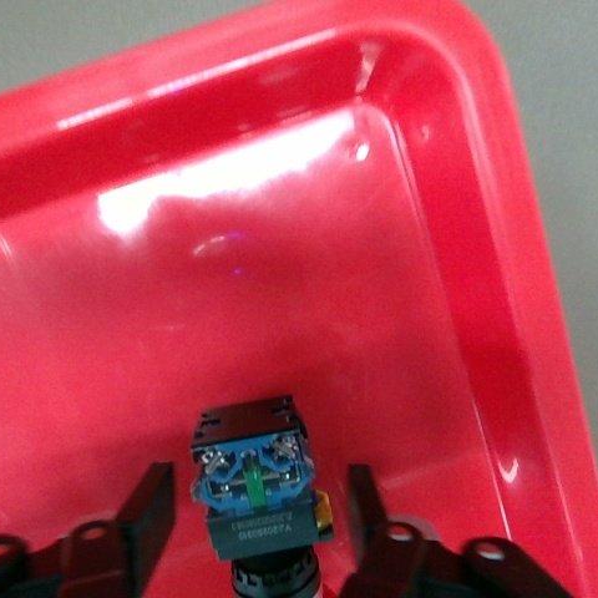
What's the left-right separation from the fingertips to the red tray at (475, 249), in cm? Tell me briefly.
6.7 cm to the right or so.
Please tell me if, in the camera image, the end effector must shift up or down to be aimed at the red tray at (475, 249). Tell me briefly.
Up, in the camera frame.
